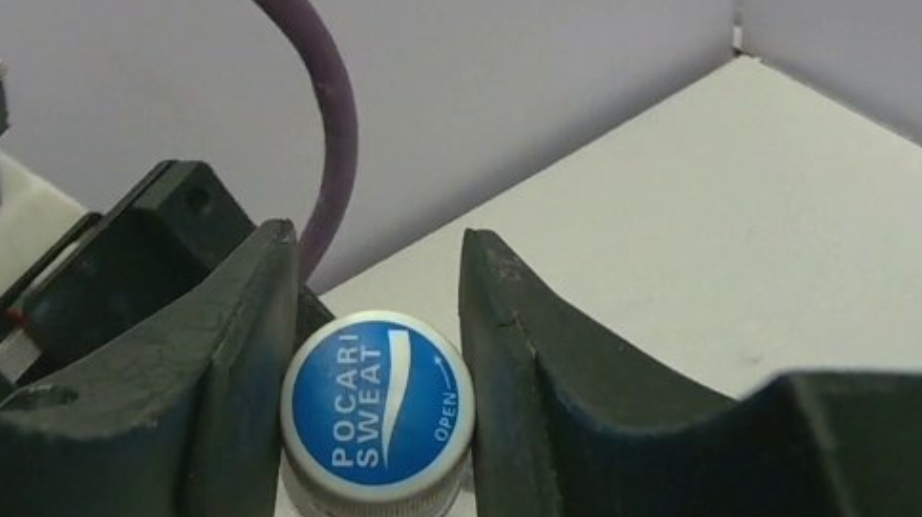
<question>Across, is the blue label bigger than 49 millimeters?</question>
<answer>no</answer>
